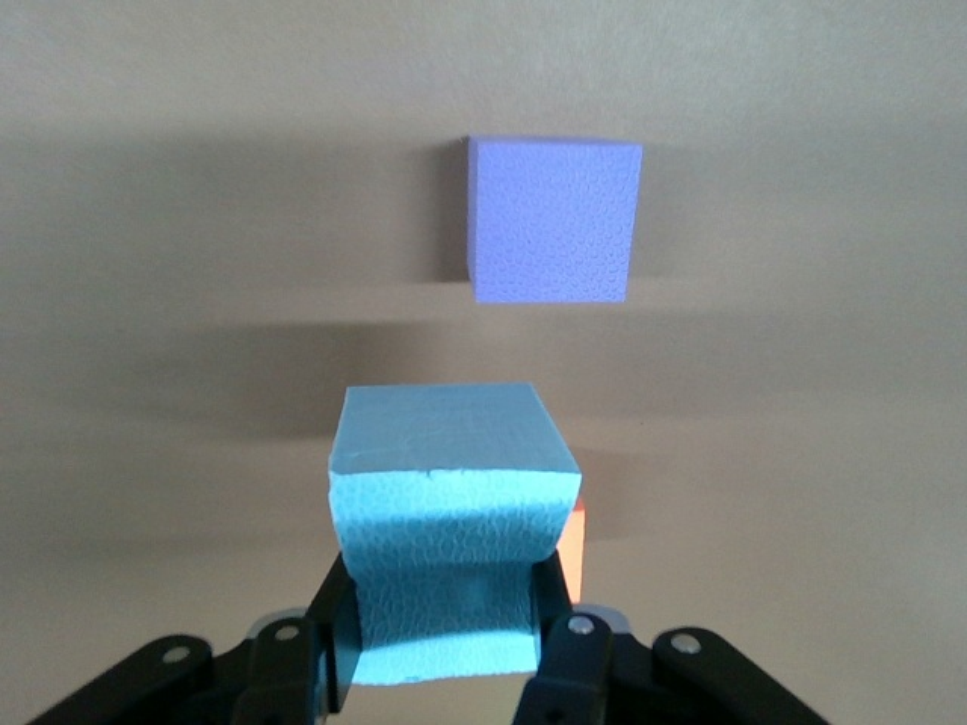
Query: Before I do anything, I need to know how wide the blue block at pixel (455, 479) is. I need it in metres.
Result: Approx. 0.05 metres
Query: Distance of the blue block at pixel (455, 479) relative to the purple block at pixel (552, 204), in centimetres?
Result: Approx. 12 centimetres
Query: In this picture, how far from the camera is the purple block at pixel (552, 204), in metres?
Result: Approx. 0.21 metres
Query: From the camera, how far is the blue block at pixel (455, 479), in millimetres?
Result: Approx. 132 millimetres
